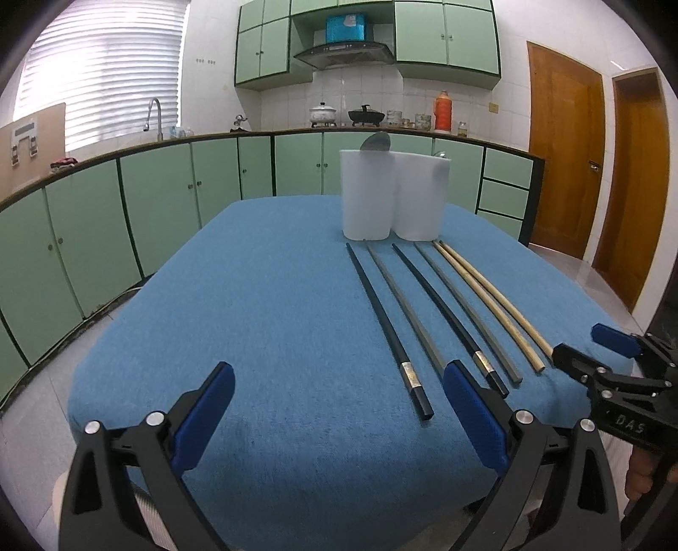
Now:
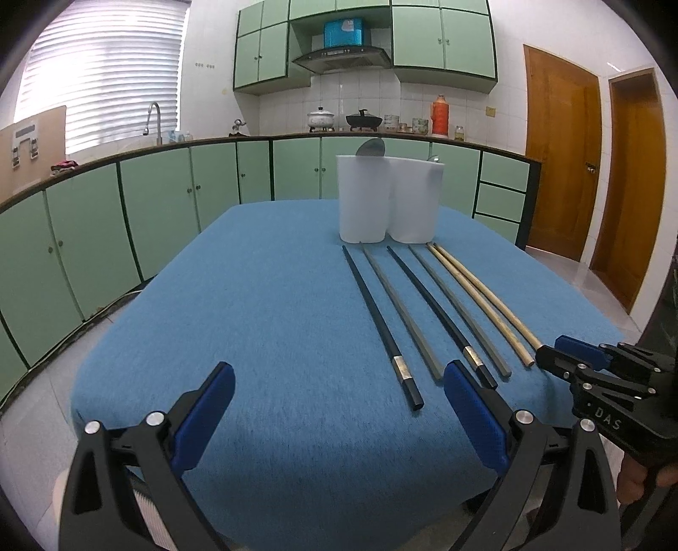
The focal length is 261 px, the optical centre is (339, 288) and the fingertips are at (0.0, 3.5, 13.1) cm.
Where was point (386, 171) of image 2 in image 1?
[391, 167]
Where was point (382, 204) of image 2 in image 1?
[387, 200]
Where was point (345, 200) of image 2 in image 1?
[349, 196]
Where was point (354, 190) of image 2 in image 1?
[359, 187]
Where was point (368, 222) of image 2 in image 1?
[372, 219]
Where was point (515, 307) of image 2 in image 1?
[521, 308]
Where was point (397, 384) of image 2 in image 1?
[405, 392]
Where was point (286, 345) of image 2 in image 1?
[288, 346]
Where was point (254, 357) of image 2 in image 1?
[255, 358]
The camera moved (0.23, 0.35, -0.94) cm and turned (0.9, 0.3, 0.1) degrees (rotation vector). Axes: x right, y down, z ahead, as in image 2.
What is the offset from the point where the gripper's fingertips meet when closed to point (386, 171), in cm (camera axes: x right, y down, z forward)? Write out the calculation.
Match in image 1: (391, 167)
Lens distortion: small
With the camera's turn undone = (391, 167) rotated by (-0.9, -0.3, -0.1) degrees = (389, 172)
Parallax in x = 389 - 386 = 3 px, too small to triangulate
Depth: about 30.7 cm
Right of the camera: about 6.0 cm
Down from the camera: about -15.0 cm
From the fingertips = (right, down, depth) - fingertips = (6.0, -15.0, 30.7) - (0.0, 3.5, 13.1) = (6.0, -18.5, 17.6) cm
Between the fingers? no
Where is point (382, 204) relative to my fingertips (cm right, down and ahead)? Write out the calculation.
Match in image 1: (387, 200)
Lens distortion: small
With the camera's turn undone = (387, 200) rotated by (-0.9, -0.3, -0.1) degrees = (385, 205)
Parallax in x = 385 - 382 = 3 px, too small to triangulate
Depth: about 33.2 cm
Right of the camera: about 5.8 cm
Down from the camera: about -11.3 cm
From the fingertips = (right, down, depth) - fingertips = (5.8, -11.3, 33.2) - (0.0, 3.5, 13.1) = (5.8, -14.8, 20.1) cm
Between the fingers? no
